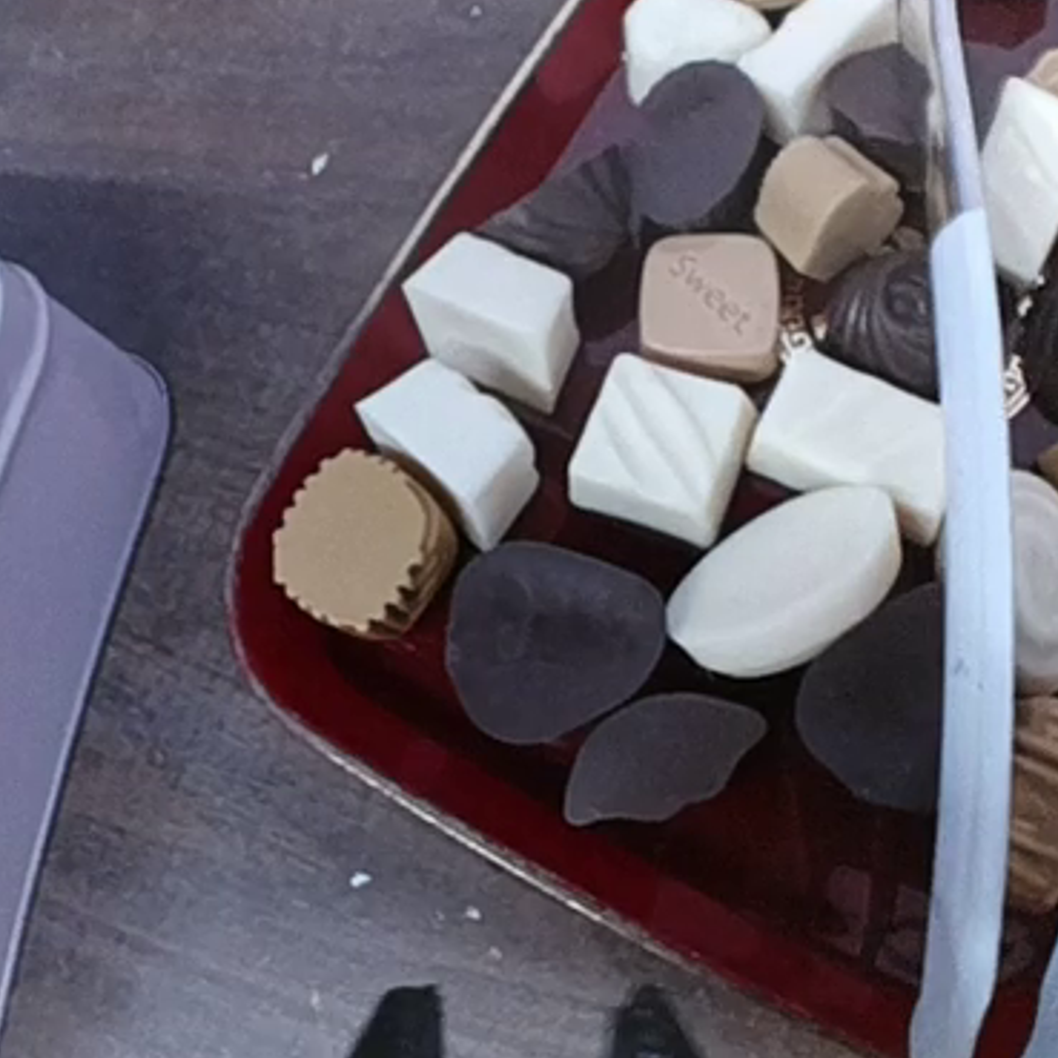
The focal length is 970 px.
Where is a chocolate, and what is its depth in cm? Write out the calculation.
Location: (554, 629)
Opposite edges: (448, 643), (663, 643)
Span in pixels = 663 - 448 = 215 px
Actual span ≈ 3.3 cm
Depth = focal length * actual span / span in pixels = 970 * 3.3 / 215 = 14.9 cm
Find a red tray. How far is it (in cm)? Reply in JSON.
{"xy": [784, 884], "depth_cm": 14.8}
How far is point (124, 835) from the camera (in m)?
0.176
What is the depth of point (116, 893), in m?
0.173
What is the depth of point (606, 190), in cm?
16.2
